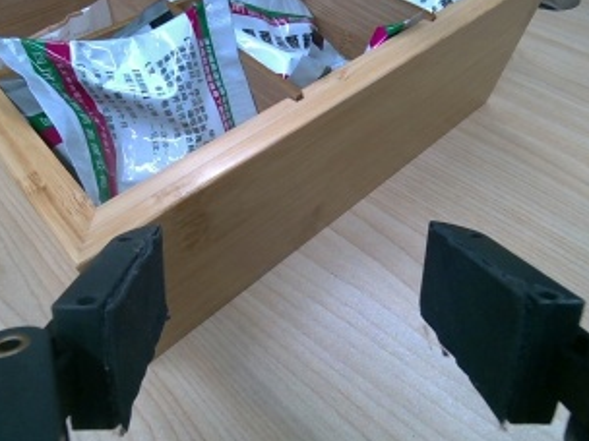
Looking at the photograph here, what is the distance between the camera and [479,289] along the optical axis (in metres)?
0.081

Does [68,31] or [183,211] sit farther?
[68,31]

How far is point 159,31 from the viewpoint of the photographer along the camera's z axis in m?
0.133

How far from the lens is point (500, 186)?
214mm

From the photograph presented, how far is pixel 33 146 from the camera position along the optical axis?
11.2 cm

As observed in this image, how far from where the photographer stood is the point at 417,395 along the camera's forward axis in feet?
0.506

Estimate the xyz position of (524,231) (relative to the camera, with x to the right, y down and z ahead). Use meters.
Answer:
(0.103, 0.005, 0.199)

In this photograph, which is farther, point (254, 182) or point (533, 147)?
point (533, 147)

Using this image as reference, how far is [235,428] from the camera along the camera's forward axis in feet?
0.468

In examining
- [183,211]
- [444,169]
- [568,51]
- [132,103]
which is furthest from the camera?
[568,51]

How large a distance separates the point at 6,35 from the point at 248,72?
124 mm

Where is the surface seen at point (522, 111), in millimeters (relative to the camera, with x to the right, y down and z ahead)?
(128, -62, 248)

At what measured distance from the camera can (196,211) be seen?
0.113 meters

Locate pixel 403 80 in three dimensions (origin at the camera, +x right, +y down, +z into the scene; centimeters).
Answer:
(3.8, -5.0, 15.3)

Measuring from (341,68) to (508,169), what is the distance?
4.92 inches

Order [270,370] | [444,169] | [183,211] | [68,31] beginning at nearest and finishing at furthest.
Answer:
[183,211], [270,370], [68,31], [444,169]

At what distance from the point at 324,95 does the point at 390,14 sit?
0.214 feet

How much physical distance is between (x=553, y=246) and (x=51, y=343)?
7.95 inches

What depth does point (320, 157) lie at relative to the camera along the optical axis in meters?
0.145

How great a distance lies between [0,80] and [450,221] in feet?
0.610

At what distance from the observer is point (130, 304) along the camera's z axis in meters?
0.071

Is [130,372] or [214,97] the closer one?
[130,372]
